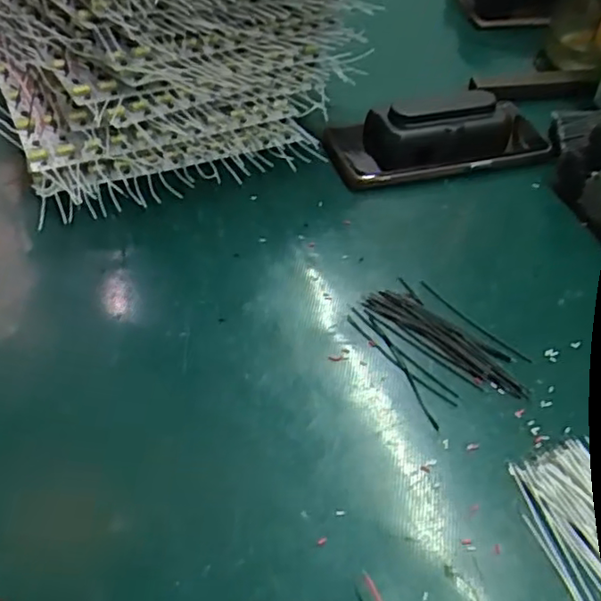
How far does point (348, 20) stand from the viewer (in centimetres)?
46.3

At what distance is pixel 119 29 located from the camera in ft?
1.319

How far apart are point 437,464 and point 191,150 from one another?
27.8 centimetres

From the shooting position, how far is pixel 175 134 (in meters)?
0.439

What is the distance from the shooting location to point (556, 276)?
1.267ft

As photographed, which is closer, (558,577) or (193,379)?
(558,577)

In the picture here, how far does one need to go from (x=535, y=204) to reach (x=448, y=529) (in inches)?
9.99

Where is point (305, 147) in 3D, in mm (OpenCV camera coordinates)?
(4, -112, 456)

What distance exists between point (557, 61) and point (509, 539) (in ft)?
1.529

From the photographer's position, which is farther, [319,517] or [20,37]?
[20,37]

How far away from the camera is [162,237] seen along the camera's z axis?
40.6cm

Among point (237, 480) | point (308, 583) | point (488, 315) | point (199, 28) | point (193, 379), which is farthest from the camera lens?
point (199, 28)

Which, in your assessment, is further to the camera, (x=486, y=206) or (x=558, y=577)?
(x=486, y=206)

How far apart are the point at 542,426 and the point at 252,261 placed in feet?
0.632

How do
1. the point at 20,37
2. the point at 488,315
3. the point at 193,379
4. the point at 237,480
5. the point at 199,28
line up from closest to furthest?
1. the point at 237,480
2. the point at 193,379
3. the point at 488,315
4. the point at 199,28
5. the point at 20,37

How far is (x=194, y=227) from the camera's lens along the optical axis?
413 millimetres

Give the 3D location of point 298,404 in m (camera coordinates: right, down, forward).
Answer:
(-0.001, 0.053, 0.319)

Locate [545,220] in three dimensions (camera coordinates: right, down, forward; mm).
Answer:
(168, -55, 427)

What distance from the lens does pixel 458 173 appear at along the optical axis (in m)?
0.454

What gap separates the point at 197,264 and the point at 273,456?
5.64 inches

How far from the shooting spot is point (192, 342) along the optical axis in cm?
34.7

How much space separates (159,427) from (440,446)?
14.0 centimetres

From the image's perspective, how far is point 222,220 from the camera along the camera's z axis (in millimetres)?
419
